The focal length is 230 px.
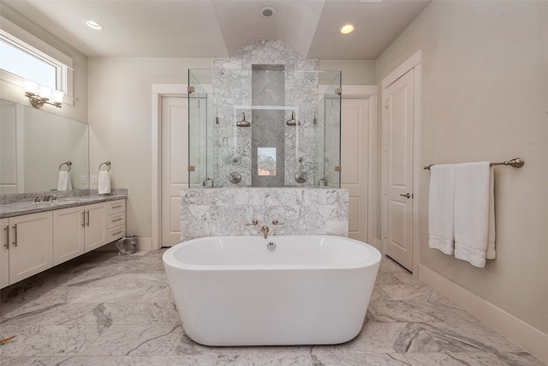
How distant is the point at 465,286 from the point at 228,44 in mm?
3287

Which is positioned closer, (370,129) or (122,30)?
(122,30)

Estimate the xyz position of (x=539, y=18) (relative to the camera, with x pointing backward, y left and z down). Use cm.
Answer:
(-121, -143, -88)

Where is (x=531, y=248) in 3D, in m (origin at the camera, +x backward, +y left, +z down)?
(-1.26, -1.43, 0.36)

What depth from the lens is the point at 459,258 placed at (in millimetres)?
1576

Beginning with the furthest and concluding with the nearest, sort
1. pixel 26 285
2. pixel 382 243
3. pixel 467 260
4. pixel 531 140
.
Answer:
pixel 382 243
pixel 26 285
pixel 467 260
pixel 531 140

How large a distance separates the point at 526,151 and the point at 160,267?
10.2ft

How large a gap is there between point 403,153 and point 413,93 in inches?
23.6

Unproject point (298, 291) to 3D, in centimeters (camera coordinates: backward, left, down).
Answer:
(-124, -13, 60)

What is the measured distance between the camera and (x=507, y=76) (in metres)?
1.38

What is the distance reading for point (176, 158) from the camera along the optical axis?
3.11 meters

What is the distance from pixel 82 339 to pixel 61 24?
293 centimetres

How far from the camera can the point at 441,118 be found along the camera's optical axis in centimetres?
191

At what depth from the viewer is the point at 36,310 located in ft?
5.44

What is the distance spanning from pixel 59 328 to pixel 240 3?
2.92 m

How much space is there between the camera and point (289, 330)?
128 centimetres

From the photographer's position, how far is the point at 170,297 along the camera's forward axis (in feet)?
6.10

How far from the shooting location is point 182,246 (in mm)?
1559

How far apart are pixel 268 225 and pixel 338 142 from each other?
3.35 feet

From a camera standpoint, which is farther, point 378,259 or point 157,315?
point 157,315

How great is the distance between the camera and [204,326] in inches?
50.3

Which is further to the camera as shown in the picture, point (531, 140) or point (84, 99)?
point (84, 99)

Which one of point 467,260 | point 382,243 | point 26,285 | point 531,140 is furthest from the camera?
point 382,243
